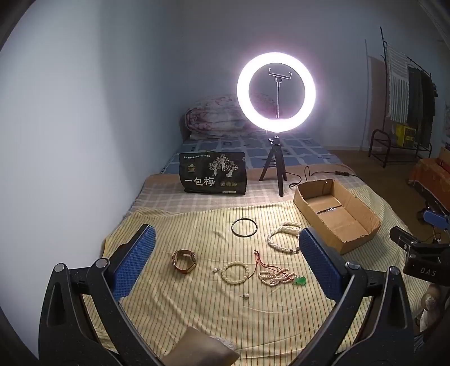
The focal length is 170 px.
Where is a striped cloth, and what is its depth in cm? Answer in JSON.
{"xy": [272, 313], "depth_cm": 24.4}
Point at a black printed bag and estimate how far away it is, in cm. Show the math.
Position in the image: (208, 172)
Edges: (179, 171), (246, 173)
Apparent size = sqrt((246 - 179)^2 + (173 - 171)^2) = 67 px
Real size: about 23.9 cm
Depth = focal length * real size / apparent size = 170 * 23.9 / 67 = 60.6 cm
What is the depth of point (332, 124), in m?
1.73
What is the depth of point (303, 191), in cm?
52.3
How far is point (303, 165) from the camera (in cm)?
81.2
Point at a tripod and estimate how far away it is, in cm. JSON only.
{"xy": [275, 150], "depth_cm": 57.3}
